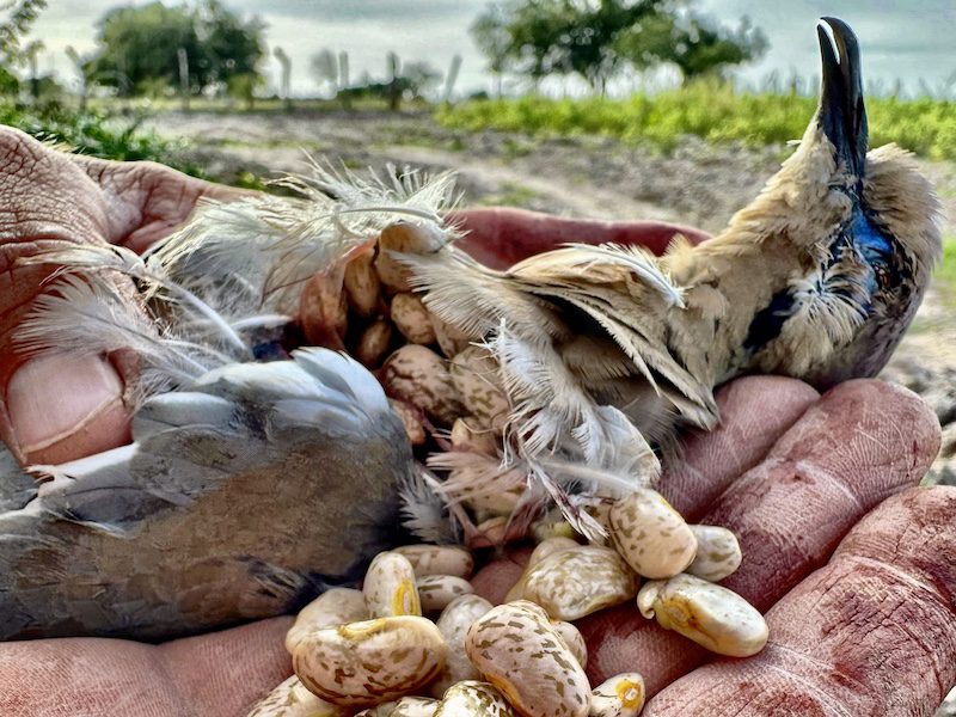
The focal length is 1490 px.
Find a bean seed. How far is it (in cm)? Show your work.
Location: (369, 660)
Endpoints: (295, 670), (445, 649)
Span in the image = √((445 - 295)² + (670 - 649)²) = 151 px
Physical span ≈ 1.3 cm
Distance from the camera = focal length × physical span / span in the image = 1490 × 1.3 / 151 = 12.8 cm
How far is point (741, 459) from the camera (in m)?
0.156
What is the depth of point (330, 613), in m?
0.140
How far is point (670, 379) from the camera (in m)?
0.152
